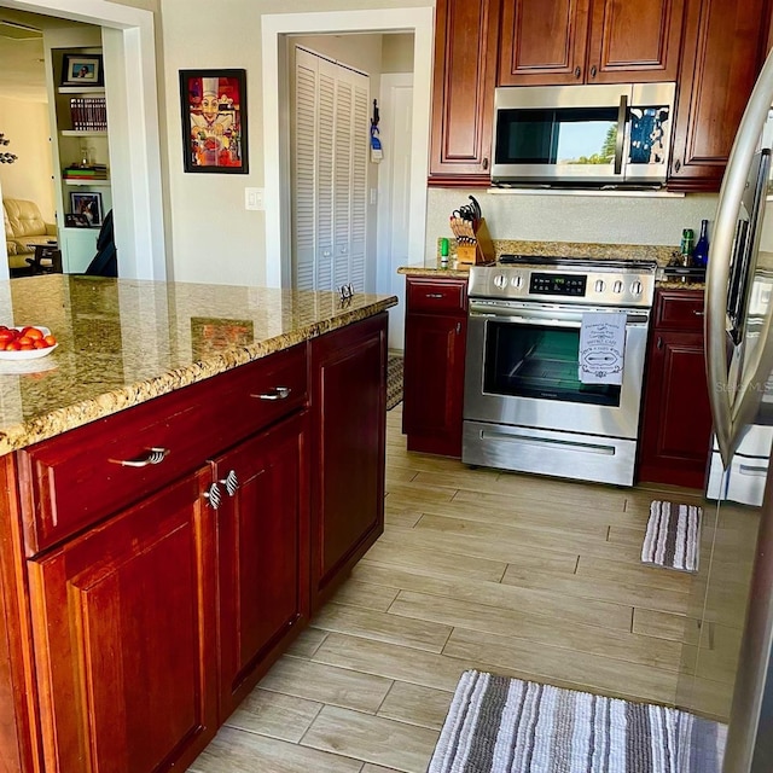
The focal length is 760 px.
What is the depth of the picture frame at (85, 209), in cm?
542.2
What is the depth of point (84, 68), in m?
5.027
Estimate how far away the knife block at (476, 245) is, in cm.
372.5
